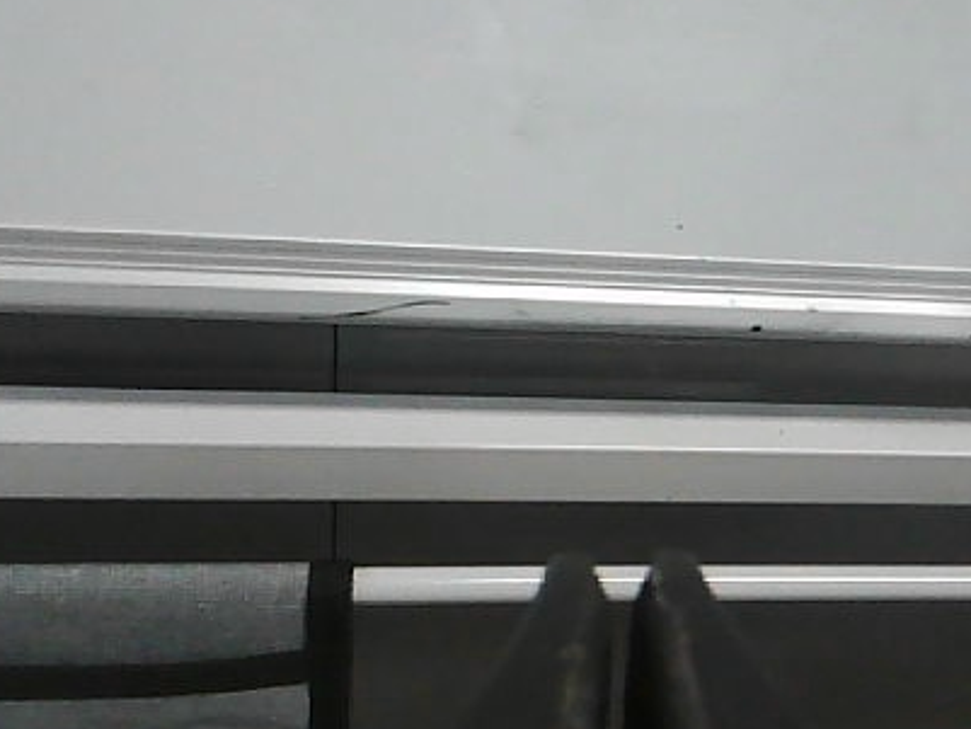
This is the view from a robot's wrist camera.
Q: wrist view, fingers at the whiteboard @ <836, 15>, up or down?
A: up
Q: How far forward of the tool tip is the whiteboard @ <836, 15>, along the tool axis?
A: roughly 153 millimeters
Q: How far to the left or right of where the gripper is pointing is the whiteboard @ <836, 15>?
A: 46 millimeters to the right
